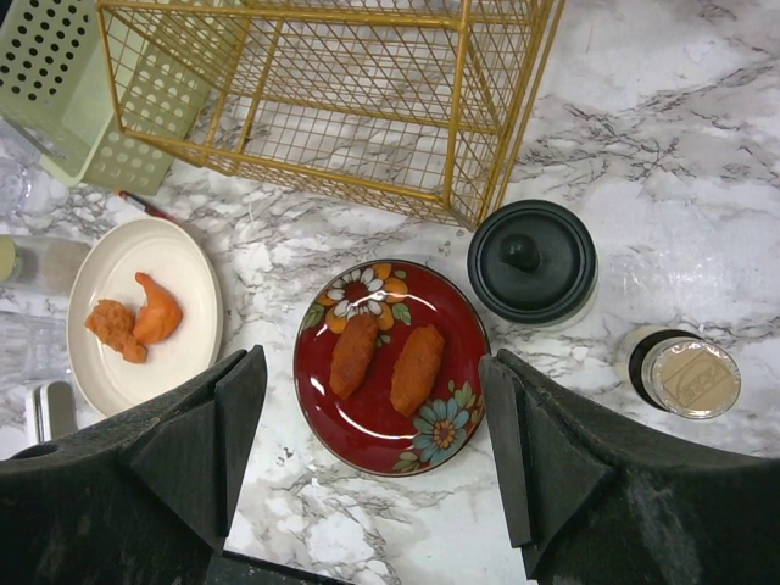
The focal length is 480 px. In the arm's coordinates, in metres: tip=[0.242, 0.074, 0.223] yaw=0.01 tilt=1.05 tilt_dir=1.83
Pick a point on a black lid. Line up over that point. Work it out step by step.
Black lid: pixel (531, 252)
Going straight down, the gripper lands at: (502, 357)
Gap right in the image ≈ 0.040 m
Gap up in the image ≈ 0.044 m
Image right, in the arm's axes = (cos(yaw), sin(yaw)) = (cos(0.01), sin(0.01)) = (1.000, 0.010)
Image up, in the arm's axes = (-sin(yaw), cos(yaw)) = (-0.010, 1.000)
Move = gap right × image right + gap up × image up = 0.040 × (1.000, 0.010) + 0.044 × (-0.010, 1.000) = (0.040, 0.044) m
Target = tip + move = (0.242, 0.074) + (0.040, 0.044) = (0.282, 0.118) m
Length of the move = √(0.040² + 0.044²) = 0.059 m
Lined up already (within 0.02 m)? 0.059 ≥ 0.02, so no
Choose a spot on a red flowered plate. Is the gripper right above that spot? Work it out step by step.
Red flowered plate: pixel (361, 429)
Going straight down, the gripper lands at: (502, 357)
Gap right in the image ≈ -0.109 m
Gap up in the image ≈ -0.054 m
Image right, in the arm's axes = (cos(yaw), sin(yaw)) = (cos(0.01), sin(0.01)) = (1.000, 0.010)
Image up, in the arm's axes = (-sin(yaw), cos(yaw)) = (-0.010, 1.000)
Move = gap right × image right + gap up × image up = -0.109 × (1.000, 0.010) + (-0.054) × (-0.010, 1.000) = (-0.108, -0.055) m
Target = tip + move = (0.242, 0.074) + (-0.108, -0.055) = (0.134, 0.019) m
Length of the move = √((-0.108)² + (-0.055)²) = 0.121 m
Lined up (within 0.02 m)? 0.121 ≥ 0.02, so no
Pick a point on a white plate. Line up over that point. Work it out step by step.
White plate: pixel (152, 246)
Going straight down, the gripper lands at: (502, 357)
Gap right in the image ≈ -0.338 m
Gap up in the image ≈ 0.113 m
Image right, in the arm's axes = (cos(yaw), sin(yaw)) = (cos(0.01), sin(0.01)) = (1.000, 0.010)
Image up, in the arm's axes = (-sin(yaw), cos(yaw)) = (-0.010, 1.000)
Move = gap right × image right + gap up × image up = -0.338 × (1.000, 0.010) + 0.113 × (-0.010, 1.000) = (-0.339, 0.110) m
Target = tip + move = (0.242, 0.074) + (-0.339, 0.110) = (-0.097, 0.184) m
Length of the move = √((-0.339)² + 0.110²) = 0.356 m
Lined up already (within 0.02 m)? 0.356 ≥ 0.02, so no
